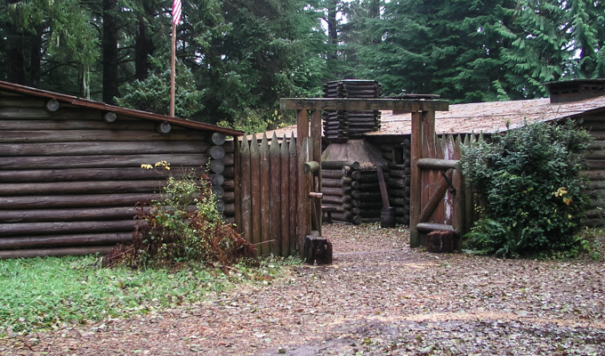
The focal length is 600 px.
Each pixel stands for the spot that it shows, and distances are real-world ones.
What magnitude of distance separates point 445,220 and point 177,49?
19602mm

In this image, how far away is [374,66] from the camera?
1371 inches

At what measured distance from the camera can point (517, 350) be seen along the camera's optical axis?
5.54m

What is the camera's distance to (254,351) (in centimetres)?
568

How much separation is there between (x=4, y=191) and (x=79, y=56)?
41.6ft

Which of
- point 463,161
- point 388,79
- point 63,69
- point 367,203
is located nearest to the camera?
point 463,161

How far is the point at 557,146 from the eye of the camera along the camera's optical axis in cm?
1057

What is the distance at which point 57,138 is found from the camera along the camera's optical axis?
9777mm

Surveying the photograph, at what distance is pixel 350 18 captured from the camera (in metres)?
40.5

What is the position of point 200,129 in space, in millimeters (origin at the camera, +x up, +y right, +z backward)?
(800, -1679, -9920)

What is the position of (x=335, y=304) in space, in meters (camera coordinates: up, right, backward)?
(-1.53, 0.40, -7.34)

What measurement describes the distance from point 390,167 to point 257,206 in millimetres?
8895

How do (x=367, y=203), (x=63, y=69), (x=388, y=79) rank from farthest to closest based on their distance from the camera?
(x=388, y=79)
(x=63, y=69)
(x=367, y=203)

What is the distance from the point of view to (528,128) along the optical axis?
10921mm

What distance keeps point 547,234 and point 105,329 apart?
7727 mm

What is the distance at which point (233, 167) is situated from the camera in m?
10.2

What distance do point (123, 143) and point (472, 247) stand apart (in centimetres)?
666

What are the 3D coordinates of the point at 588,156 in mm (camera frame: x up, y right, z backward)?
(525, 6851, -14494)

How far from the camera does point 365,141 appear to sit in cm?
1929

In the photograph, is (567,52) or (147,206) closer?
(147,206)

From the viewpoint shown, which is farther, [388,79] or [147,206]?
[388,79]

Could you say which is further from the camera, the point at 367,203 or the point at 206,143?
the point at 367,203

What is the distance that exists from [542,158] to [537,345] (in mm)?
5608
